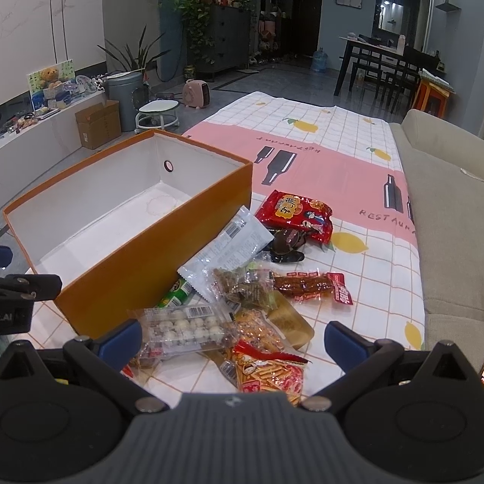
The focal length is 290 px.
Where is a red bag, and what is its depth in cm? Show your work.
Position in the image: (295, 214)
Opposite edges: (261, 204), (332, 226)
Apparent size = √((332 - 261)² + (226 - 204)²) = 74 px
Real size ≈ 11.9 cm
Depth = focal length · real size / apparent size = 290 · 11.9 / 74 = 46.6 cm
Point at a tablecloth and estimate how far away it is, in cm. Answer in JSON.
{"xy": [333, 152], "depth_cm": 65.8}
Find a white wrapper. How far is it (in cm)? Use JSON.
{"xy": [235, 246], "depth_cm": 36.8}
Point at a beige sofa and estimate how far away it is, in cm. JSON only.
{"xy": [466, 212], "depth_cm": 52.3}
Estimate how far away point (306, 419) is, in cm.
5.0
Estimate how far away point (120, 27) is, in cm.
156.6
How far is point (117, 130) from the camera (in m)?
1.595
